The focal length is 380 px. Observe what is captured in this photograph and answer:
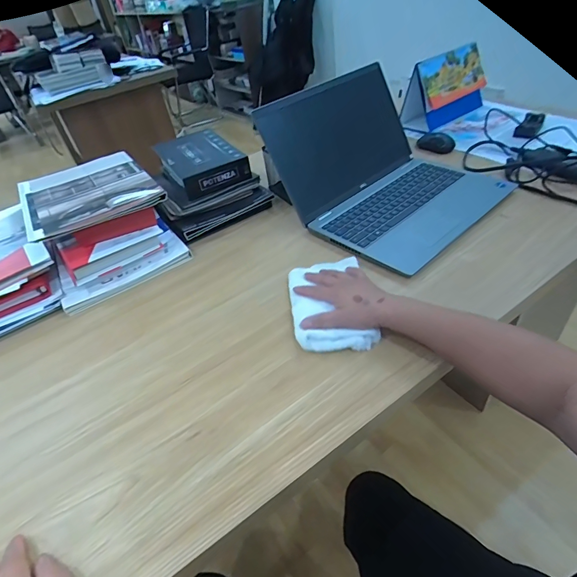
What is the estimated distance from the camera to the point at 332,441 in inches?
16.25

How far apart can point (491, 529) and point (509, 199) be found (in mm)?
797

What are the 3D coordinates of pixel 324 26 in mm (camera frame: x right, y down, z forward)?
(231, -1664, 2394)

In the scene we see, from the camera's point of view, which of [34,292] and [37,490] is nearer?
[37,490]

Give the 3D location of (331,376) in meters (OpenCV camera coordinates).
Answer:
(0.054, 0.111, 0.475)

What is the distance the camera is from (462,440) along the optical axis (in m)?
1.094

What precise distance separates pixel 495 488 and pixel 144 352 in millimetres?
1028

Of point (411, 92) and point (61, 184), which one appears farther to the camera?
point (411, 92)

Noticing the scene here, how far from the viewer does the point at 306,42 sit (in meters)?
2.439

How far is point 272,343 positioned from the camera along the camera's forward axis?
1.706 ft

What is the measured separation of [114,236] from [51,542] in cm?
45.8

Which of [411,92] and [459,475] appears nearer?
[411,92]

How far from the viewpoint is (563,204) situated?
0.714m

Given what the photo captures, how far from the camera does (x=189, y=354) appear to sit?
1.725ft

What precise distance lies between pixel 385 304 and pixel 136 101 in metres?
2.188

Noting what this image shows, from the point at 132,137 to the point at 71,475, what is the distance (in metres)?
2.215

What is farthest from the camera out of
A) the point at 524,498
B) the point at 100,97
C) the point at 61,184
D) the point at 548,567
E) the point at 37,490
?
the point at 100,97

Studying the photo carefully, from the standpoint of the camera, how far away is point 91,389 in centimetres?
51.0

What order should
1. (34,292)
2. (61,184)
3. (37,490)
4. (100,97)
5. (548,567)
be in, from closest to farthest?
(37,490), (34,292), (61,184), (548,567), (100,97)

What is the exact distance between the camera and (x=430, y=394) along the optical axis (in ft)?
3.883

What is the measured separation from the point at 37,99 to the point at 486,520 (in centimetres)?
255.5

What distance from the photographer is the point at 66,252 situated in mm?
637

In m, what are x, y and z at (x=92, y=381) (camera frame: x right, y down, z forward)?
(-0.269, 0.128, 0.518)
